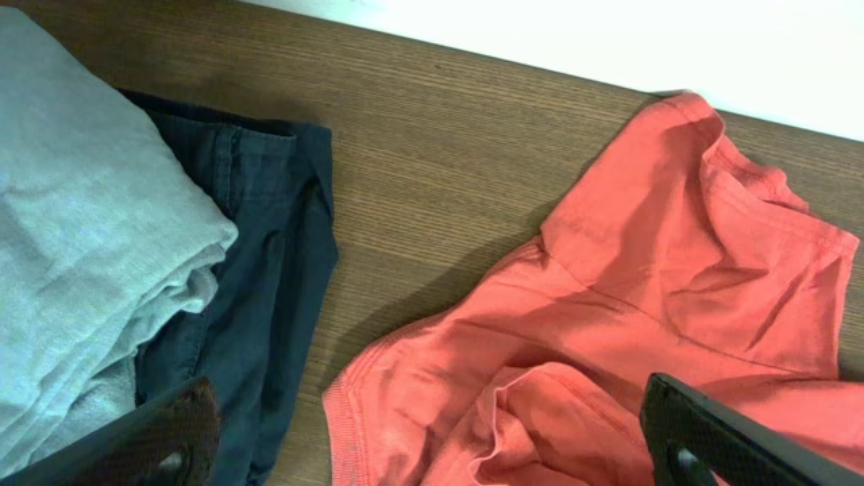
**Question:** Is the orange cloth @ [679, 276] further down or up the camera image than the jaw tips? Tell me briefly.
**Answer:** In the camera image, the orange cloth @ [679, 276] appears further up.

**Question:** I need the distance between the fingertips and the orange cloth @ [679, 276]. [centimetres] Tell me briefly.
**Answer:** The orange cloth lies roughly 25.1 centimeters from the fingertips.

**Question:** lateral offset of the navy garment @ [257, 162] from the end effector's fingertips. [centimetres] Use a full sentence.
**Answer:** The lateral move that lines the hand up with the navy garment @ [257, 162] is 9.6 centimeters to the left.

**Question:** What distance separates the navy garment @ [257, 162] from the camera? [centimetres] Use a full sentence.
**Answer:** The distance from the camera to the navy garment @ [257, 162] is 23.8 centimeters.

